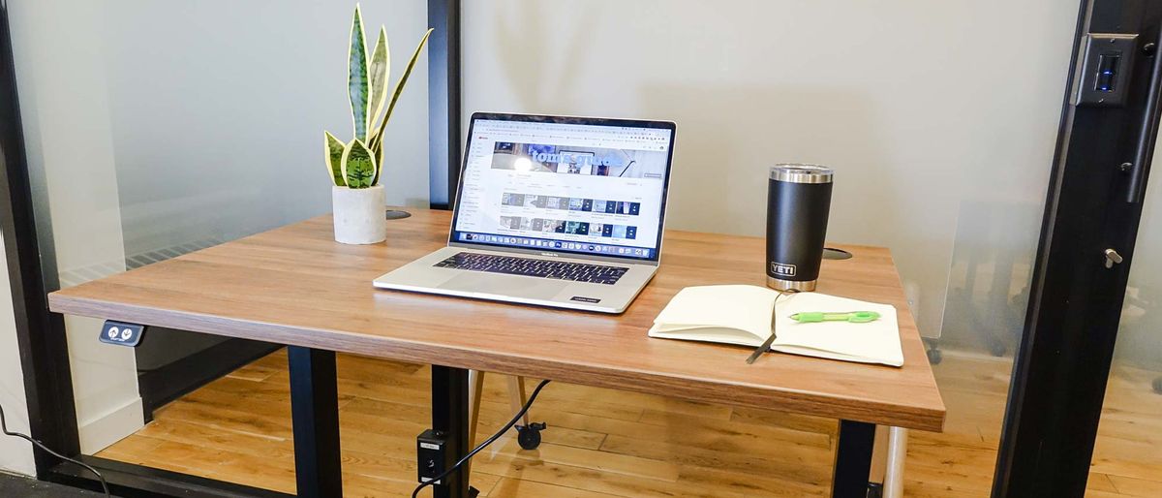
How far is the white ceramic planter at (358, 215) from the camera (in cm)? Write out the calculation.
Edge pixels: (358, 188), (358, 245)
Physical size across the line of sight ~ 9.6 cm
Size in pixels = 245 - 188 = 57 px
Focal length ~ 790 px
Distance = focal length * physical size / size in pixels = 790 * 9.6 / 57 = 133.1 cm
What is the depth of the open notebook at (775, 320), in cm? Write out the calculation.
Edge pixels: (654, 318), (902, 349)
Physical size across the line of sight ~ 28.9 cm
Size in pixels = sqrt((902 - 654)**2 + (349 - 318)**2) = 250 px
Distance = focal length * physical size / size in pixels = 790 * 28.9 / 250 = 91.3 cm
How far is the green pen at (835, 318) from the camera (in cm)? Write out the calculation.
Edge pixels: (790, 317), (880, 317)
Physical size across the line of sight ~ 10.7 cm
Size in pixels = 880 - 790 = 90 px
Distance = focal length * physical size / size in pixels = 790 * 10.7 / 90 = 93.9 cm
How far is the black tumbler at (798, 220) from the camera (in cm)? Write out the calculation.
Edge pixels: (802, 164), (794, 291)
Physical size across the line of sight ~ 17.5 cm
Size in pixels = sqrt((802 - 794)**2 + (291 - 164)**2) = 127 px
Distance = focal length * physical size / size in pixels = 790 * 17.5 / 127 = 108.9 cm
